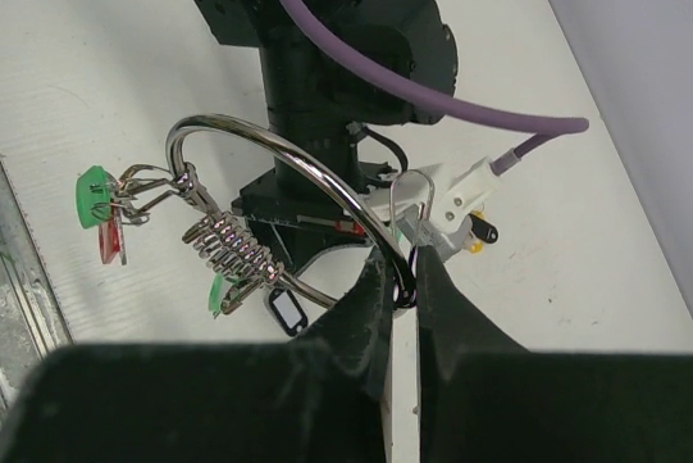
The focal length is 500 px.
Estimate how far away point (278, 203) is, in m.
0.33
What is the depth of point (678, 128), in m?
0.70
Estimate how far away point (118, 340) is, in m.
0.36
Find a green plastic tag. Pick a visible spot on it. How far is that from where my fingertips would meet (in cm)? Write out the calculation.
Where the fingertips would meet: pixel (406, 252), depth ~ 14.9 cm
Green plastic tag: pixel (92, 186), depth ~ 17.6 cm
Ahead = object depth - fingertip depth = 17.6 - 14.9 = 2.7 cm
Right of the fingertips ~ -11.2 cm
Down from the fingertips ~ -2.0 cm
Total distance = sqrt(ahead**2 + right**2 + down**2) = sqrt(2.7**2 + (-11.2)**2 + (-2.0)**2) = 11.7 cm
